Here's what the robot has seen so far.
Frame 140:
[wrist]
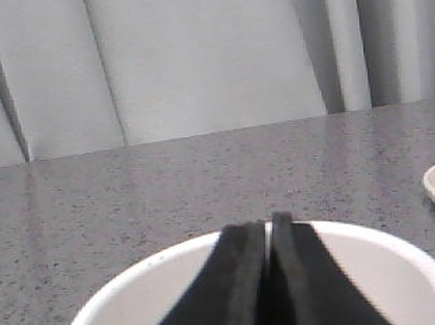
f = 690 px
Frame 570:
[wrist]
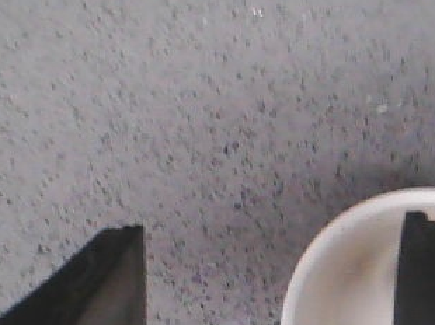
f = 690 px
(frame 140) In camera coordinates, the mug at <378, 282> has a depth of 0.203 m.
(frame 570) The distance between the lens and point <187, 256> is 0.324 m.
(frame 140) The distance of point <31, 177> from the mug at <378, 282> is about 0.447 m.
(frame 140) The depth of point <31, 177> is 0.600 m.
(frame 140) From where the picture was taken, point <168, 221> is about 0.458 m away.
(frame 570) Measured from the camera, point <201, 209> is 0.327 m away.
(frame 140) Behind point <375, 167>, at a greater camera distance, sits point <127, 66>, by 0.138 m.
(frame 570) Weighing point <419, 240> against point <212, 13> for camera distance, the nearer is point <419, 240>.
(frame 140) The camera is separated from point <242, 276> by 0.096 m.
